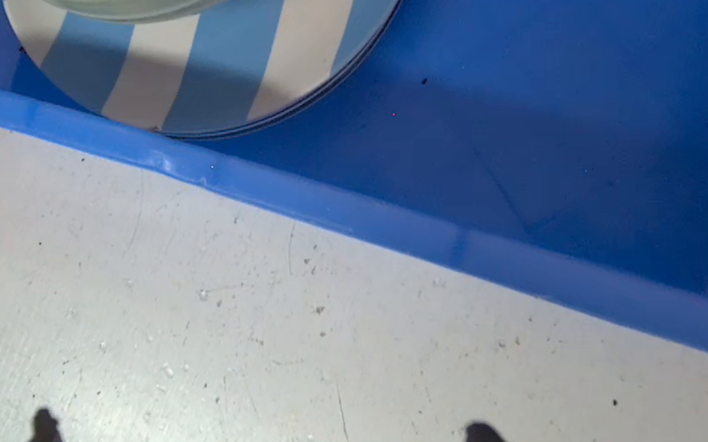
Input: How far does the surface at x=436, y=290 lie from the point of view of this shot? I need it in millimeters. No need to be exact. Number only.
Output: 276
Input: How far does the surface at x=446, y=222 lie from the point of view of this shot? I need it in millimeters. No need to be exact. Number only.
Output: 179
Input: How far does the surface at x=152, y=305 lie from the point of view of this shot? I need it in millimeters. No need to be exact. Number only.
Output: 291
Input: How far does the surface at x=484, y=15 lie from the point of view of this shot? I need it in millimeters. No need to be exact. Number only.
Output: 273
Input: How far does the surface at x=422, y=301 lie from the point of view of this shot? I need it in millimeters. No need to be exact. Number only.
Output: 276
